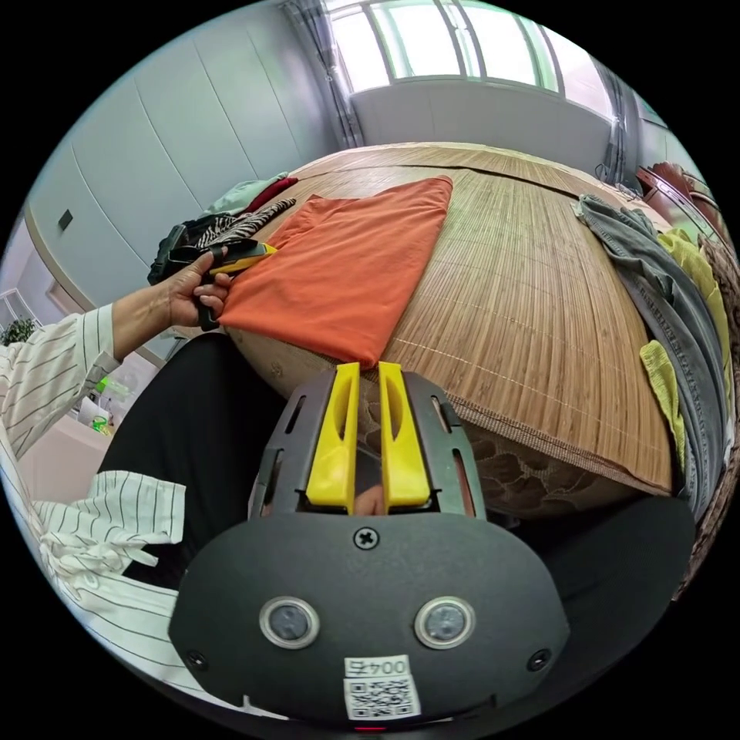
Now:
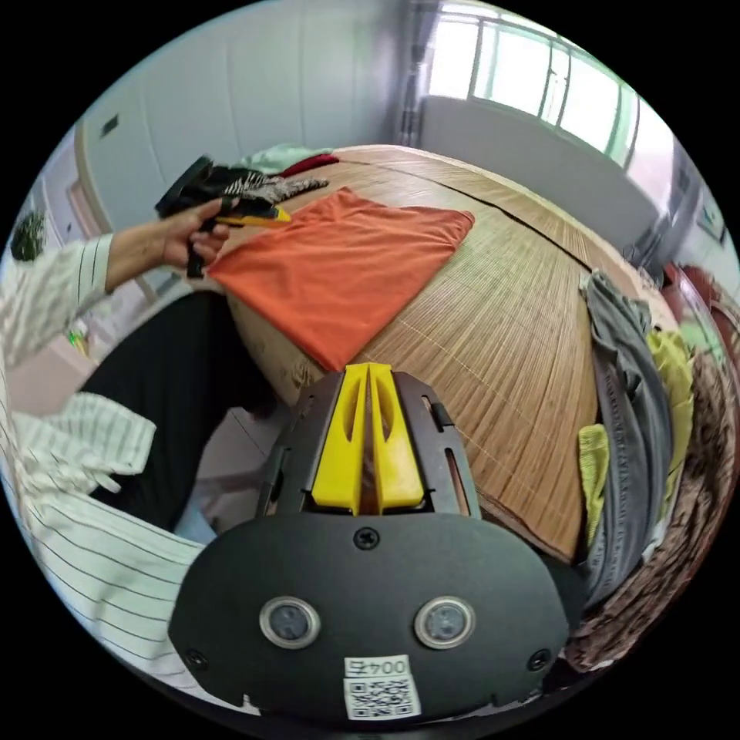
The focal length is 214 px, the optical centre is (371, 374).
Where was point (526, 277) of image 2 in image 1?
[525, 219]
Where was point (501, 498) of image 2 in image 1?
[597, 449]
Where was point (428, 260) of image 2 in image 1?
[424, 228]
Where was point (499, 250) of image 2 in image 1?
[488, 203]
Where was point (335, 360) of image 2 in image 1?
[367, 351]
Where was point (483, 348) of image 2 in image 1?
[519, 296]
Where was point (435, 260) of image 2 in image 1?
[432, 226]
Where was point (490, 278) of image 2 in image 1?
[492, 229]
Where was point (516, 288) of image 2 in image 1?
[521, 232]
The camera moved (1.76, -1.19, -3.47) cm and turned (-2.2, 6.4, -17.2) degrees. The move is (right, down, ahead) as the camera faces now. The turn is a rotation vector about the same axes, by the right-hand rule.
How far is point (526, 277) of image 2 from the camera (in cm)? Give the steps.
Same point in image 1: (525, 219)
Lens distortion: too large to triangulate
Depth by eye ≈ 31.3 cm
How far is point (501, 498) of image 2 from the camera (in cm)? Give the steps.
Same point in image 1: (597, 449)
Lens distortion: too large to triangulate
Depth by eye ≈ 15.4 cm
